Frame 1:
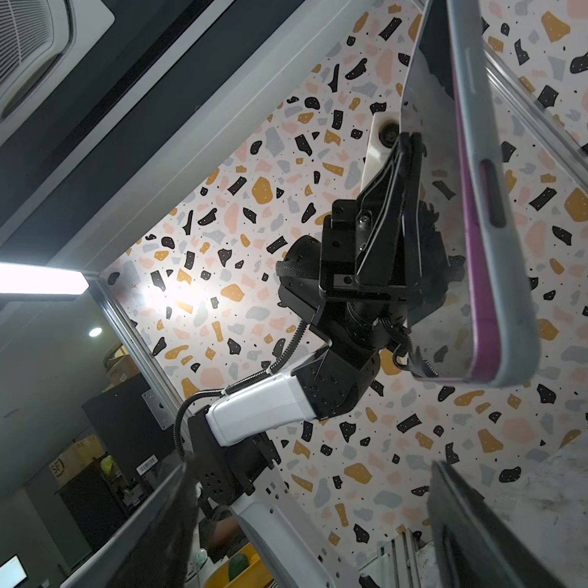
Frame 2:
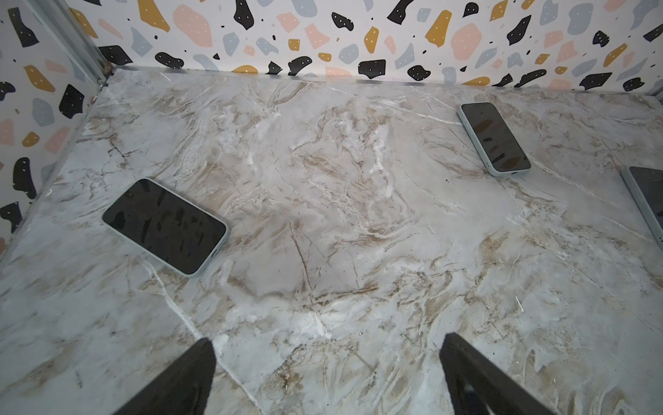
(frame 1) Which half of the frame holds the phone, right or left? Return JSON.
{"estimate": "right"}
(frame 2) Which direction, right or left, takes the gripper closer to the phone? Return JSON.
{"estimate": "left"}
